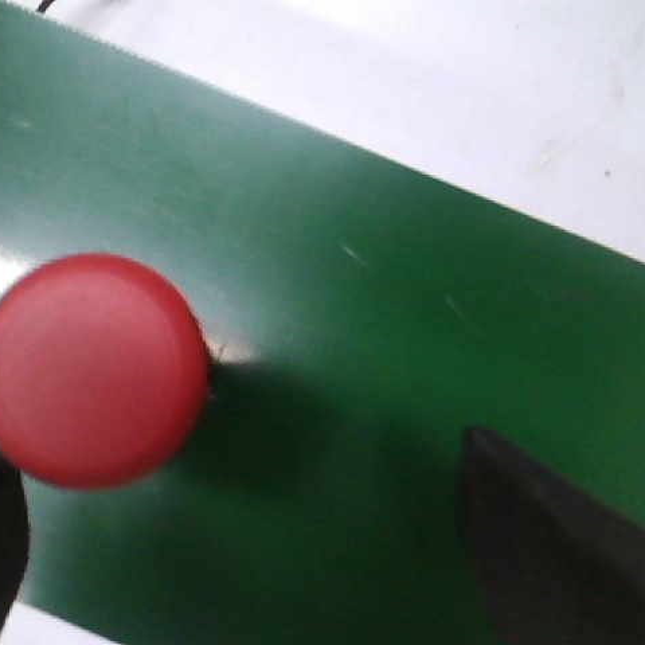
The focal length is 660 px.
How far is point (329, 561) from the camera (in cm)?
17.6
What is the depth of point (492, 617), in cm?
10.3
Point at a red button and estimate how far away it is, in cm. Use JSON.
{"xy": [92, 350], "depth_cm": 8.3}
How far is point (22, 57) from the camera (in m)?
0.189
